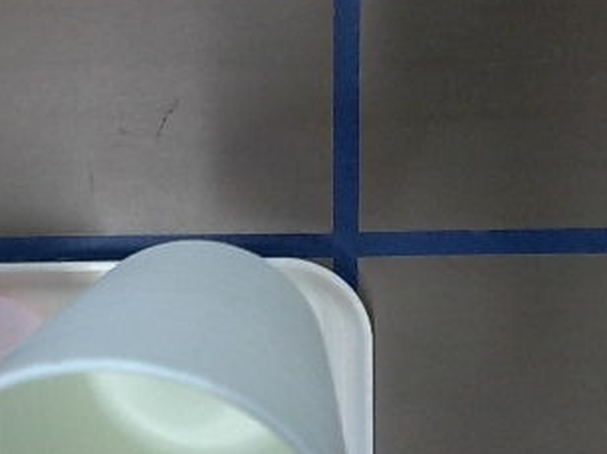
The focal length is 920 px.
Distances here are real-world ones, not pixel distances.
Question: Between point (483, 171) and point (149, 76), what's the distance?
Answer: Best guess: 5.3 in.

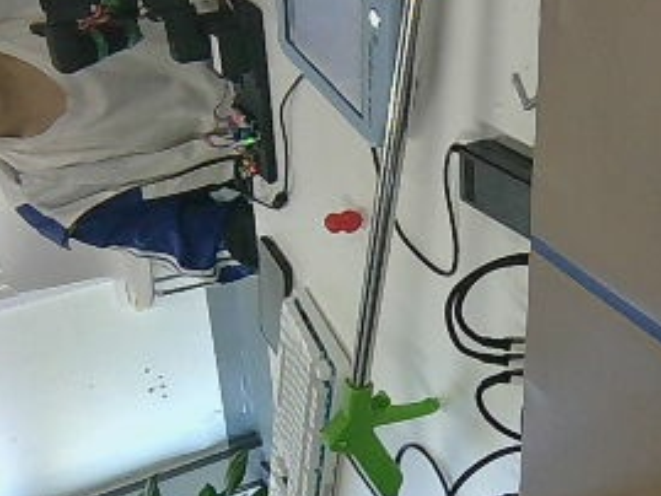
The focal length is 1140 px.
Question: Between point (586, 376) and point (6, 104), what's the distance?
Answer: Best guess: 42.6 in.

